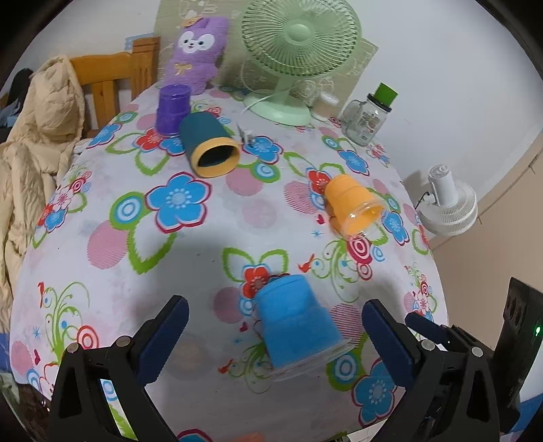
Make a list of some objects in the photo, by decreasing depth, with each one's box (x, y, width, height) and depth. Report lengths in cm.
glass mason jar mug: [343, 83, 54, 64], 43.2 cm
purple plastic cup: [155, 84, 36, 52], 24.3 cm
orange plastic cup: [325, 175, 60, 64], 24.3 cm
blue plastic cup: [255, 275, 99, 105], 14.3 cm

